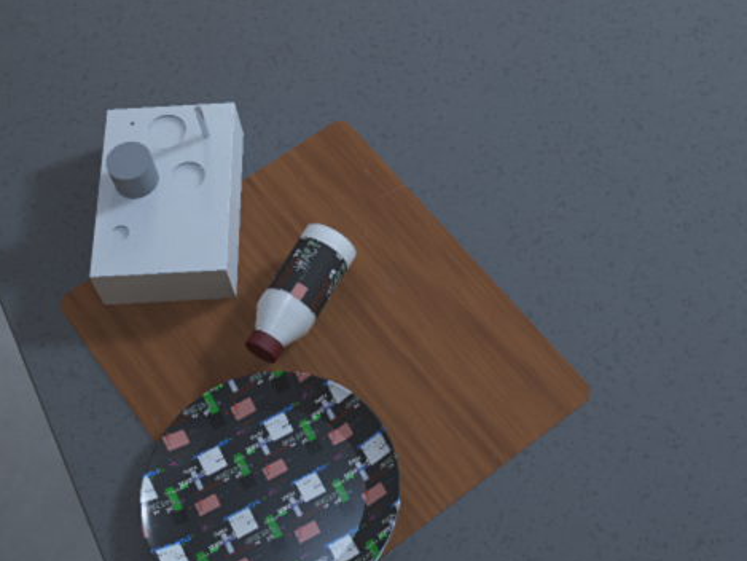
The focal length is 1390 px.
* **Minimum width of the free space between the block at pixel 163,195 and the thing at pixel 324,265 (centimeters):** 3.2
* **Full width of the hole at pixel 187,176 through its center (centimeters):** 3.2
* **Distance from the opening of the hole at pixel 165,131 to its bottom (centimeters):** 0.3
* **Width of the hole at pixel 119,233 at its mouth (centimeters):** 1.6
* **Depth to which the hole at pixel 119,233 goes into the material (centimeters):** 0.4
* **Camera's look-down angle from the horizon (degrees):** 61
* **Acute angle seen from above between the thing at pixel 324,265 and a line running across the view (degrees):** 61
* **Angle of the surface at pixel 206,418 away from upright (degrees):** 66
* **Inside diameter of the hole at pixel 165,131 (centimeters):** 3.7
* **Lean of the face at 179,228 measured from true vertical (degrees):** 90
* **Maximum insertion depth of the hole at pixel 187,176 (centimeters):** 0.4
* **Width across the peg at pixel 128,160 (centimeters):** 3.9
